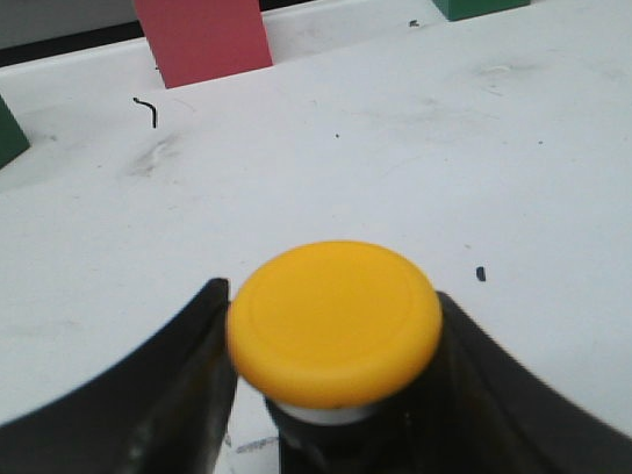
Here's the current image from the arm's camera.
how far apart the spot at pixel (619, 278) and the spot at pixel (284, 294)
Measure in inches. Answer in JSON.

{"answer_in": 5.1}

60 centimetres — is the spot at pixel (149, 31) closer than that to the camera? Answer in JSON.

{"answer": true}

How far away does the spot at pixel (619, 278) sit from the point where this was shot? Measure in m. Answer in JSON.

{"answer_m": 0.183}

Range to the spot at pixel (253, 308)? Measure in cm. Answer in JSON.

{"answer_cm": 10.4}

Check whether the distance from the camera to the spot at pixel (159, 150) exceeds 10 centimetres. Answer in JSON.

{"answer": true}

